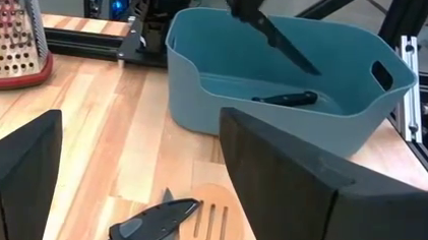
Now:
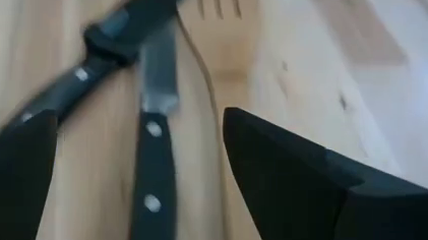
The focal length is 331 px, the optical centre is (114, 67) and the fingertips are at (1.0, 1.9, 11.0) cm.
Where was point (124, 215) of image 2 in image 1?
out of view
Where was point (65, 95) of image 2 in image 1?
out of view
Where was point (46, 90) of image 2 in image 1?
out of view
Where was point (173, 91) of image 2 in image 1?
out of view
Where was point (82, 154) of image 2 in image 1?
out of view
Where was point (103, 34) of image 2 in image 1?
[120, 234]
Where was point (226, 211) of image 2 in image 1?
out of view
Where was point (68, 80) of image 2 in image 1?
out of view
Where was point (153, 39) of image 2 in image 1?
out of view
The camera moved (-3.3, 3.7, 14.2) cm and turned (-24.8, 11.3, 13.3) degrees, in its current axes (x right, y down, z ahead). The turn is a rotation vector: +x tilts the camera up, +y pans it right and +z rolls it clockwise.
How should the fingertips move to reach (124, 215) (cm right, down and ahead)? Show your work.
Same point in image 1: out of view, so can't triangulate
Estimated depth ≈ 15.9 cm
Right of the camera = (x - centre x) · depth / focal length = (124 - 114) · 15.9 / 331 = 0.5 cm
Down from the camera = (y - centre y) · depth / focal length = (215 - 67) · 15.9 / 331 = 7.1 cm
Offset = (right, down, depth) - fingertips = (0.5, 7.1, 15.9) - (1.0, 1.9, 11.0) = (-0.5, 5.2, 4.9) cm
Is that point where the fingertips would close? no
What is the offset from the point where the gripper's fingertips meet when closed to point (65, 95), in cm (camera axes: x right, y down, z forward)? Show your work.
Same point in image 1: out of view, so can't triangulate
Estimated depth ≈ 18.5 cm
Right of the camera = (x - centre x) · depth / focal length = (65 - 114) · 18.5 / 331 = -2.7 cm
Down from the camera = (y - centre y) · depth / focal length = (95 - 67) · 18.5 / 331 = 1.6 cm
Offset = (right, down, depth) - fingertips = (-2.7, 1.6, 18.5) - (1.0, 1.9, 11.0) = (-3.7, -0.3, 7.5) cm
Is that point where the fingertips would close? no
